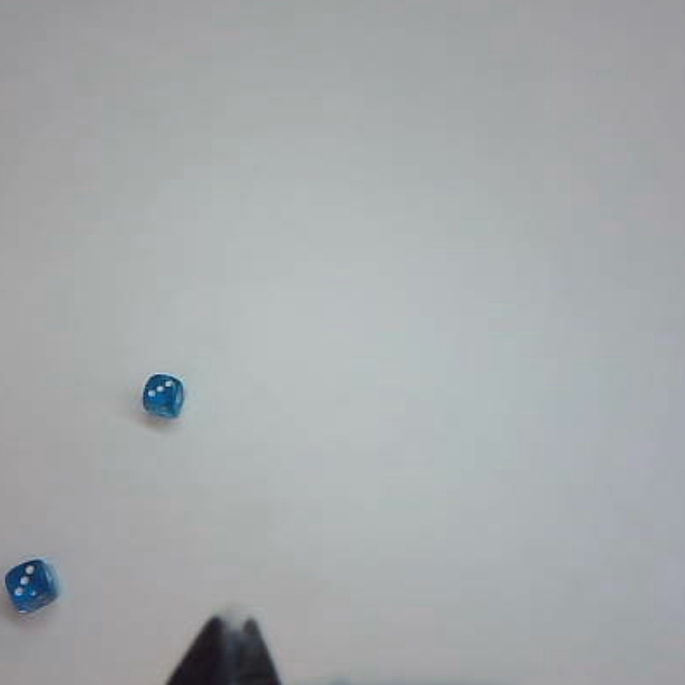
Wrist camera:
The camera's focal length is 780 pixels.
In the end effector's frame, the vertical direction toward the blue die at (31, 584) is down.
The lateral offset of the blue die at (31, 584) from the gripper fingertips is 8 centimeters to the left.
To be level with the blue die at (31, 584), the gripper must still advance 10 centimeters.
